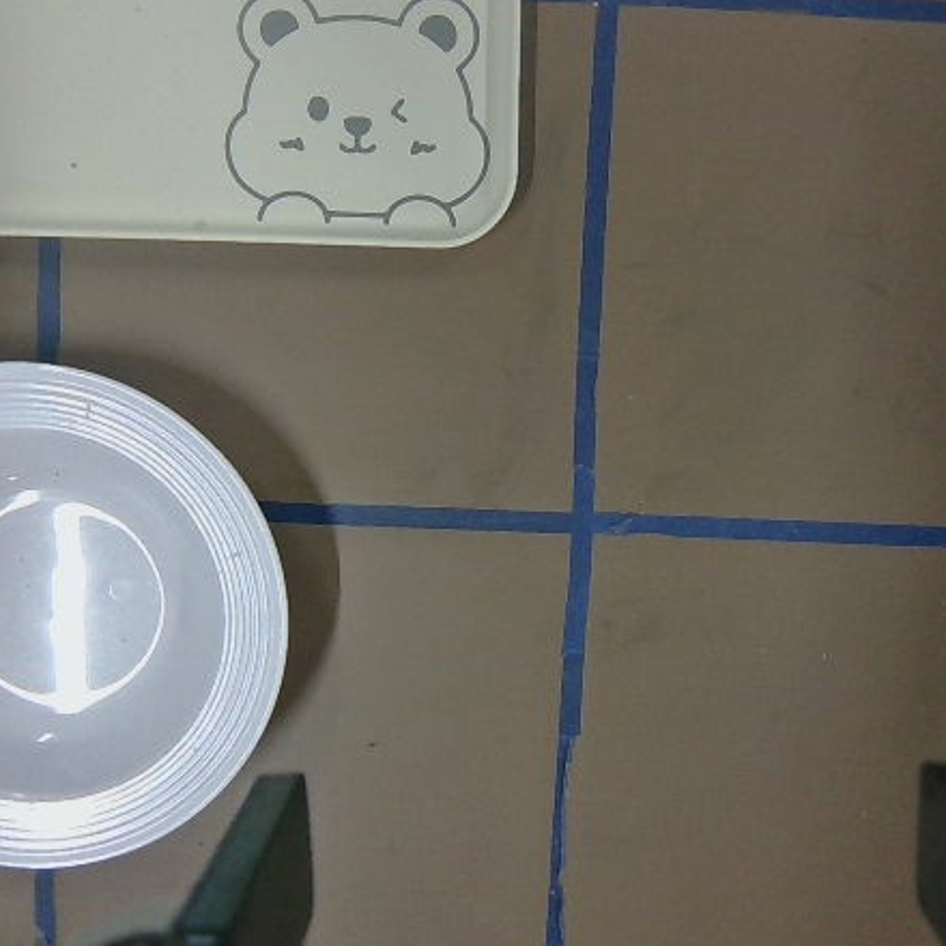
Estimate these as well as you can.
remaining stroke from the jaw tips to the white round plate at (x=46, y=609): 29.2 cm
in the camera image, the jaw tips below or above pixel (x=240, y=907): above
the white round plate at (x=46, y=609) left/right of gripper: left
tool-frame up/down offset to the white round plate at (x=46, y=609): down by 5.7 cm
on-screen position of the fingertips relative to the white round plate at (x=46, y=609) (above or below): below
